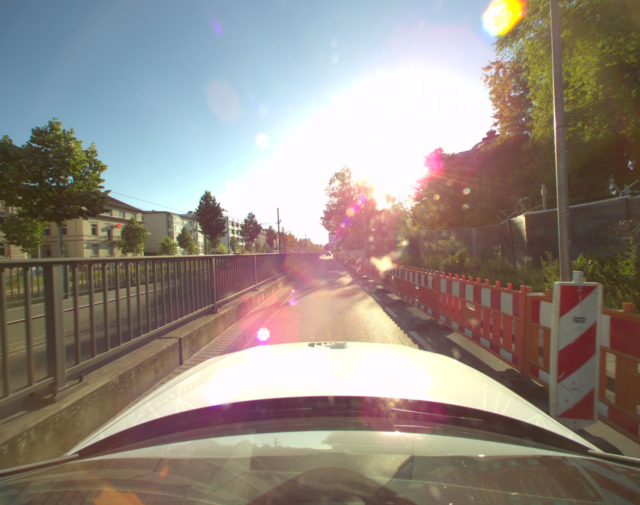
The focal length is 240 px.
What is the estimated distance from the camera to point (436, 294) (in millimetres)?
4839

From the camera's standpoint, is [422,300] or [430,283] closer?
[430,283]

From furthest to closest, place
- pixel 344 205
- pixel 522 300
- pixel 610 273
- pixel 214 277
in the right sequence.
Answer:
1. pixel 344 205
2. pixel 522 300
3. pixel 610 273
4. pixel 214 277

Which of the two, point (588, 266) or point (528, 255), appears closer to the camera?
point (588, 266)

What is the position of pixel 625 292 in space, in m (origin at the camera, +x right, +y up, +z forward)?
(5.34, -0.73, 4.25)

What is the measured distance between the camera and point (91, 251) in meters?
42.3

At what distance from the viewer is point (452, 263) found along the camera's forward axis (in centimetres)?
978

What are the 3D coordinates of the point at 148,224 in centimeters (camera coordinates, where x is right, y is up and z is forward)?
(-4539, 687, 6163)

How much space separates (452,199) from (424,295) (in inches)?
1464

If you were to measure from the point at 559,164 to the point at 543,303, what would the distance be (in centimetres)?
295

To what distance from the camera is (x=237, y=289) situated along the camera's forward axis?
5.46 metres

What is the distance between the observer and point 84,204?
322 inches

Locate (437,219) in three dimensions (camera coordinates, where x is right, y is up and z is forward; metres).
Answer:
(18.32, 5.01, 38.90)

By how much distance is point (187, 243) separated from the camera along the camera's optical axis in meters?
37.9

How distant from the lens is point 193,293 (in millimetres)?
3666

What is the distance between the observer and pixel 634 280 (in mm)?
4312

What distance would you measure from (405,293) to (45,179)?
1154 cm

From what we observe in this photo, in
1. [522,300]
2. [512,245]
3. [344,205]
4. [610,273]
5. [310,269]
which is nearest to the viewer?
[610,273]

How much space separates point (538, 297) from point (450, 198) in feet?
118

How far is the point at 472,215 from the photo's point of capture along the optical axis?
48711 mm

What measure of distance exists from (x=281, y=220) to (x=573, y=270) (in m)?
41.6

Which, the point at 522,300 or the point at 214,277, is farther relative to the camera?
the point at 522,300

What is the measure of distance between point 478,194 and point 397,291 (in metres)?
50.9
